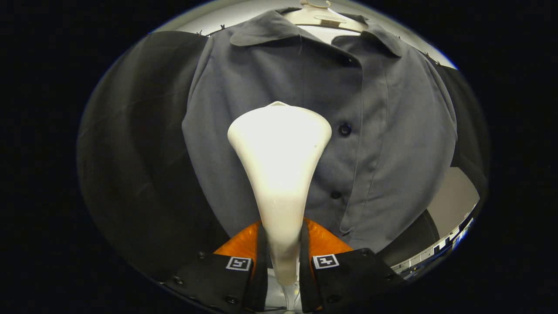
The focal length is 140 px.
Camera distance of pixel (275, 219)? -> 10.3 centimeters.
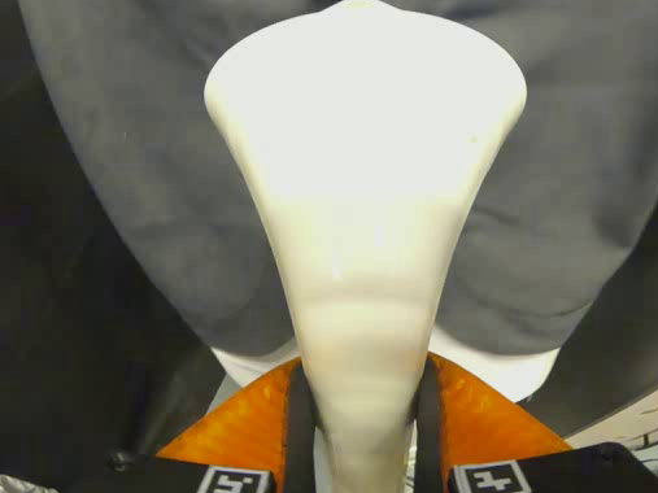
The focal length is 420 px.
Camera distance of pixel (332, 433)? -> 12.5 centimeters.
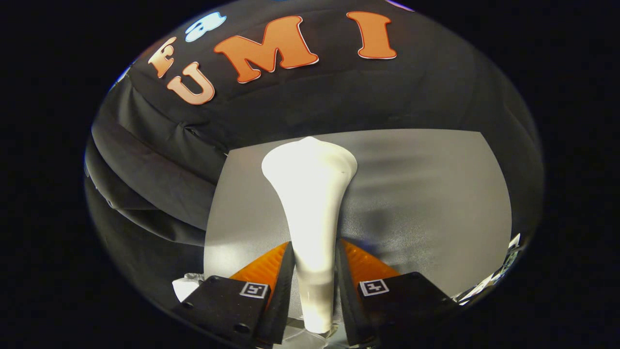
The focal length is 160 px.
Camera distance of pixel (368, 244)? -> 15.4 centimeters.
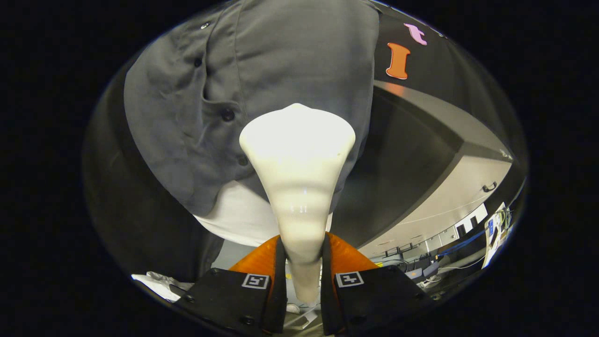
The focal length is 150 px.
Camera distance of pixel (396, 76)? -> 60.0 centimeters.
